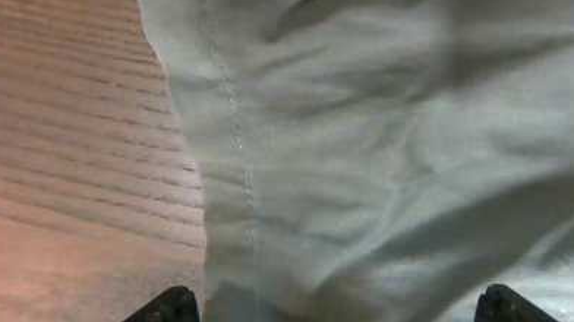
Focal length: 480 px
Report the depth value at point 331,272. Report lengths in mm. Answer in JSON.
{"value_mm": 181}

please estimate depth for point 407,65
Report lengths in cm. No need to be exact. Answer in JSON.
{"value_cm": 14}

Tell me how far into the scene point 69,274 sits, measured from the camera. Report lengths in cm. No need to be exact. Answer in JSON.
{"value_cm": 19}

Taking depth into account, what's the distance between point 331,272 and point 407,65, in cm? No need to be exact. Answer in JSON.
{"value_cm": 8}

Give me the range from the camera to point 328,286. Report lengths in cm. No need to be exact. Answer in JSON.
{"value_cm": 18}

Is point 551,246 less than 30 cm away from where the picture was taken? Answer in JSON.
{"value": true}

